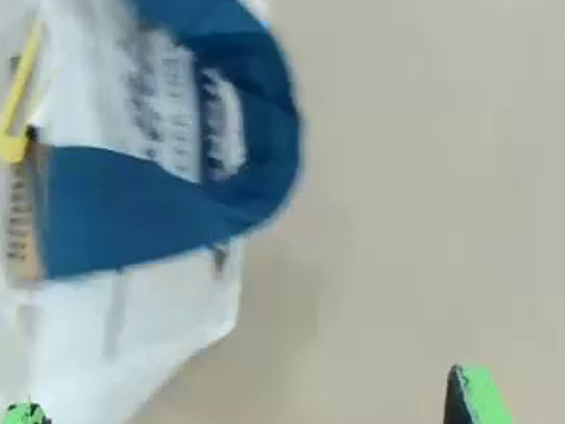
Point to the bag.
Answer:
(86, 128)

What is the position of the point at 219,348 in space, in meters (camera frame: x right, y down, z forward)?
(-0.043, 0.096, 0.480)

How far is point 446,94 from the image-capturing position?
49.2 cm

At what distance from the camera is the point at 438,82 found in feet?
1.619

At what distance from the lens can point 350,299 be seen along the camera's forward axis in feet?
1.576

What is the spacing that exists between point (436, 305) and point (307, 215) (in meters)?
0.111

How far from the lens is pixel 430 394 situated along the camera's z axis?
46.9 centimetres

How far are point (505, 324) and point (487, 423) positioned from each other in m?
0.388

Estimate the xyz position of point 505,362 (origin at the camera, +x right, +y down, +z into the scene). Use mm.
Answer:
(159, 105, 468)

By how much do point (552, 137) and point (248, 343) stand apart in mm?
267

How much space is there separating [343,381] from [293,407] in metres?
0.039

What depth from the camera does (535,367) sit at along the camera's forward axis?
18.37 inches

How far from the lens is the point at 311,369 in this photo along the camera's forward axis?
476 millimetres

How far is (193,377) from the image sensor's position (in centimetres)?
48.0

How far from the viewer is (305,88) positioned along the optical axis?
499 mm
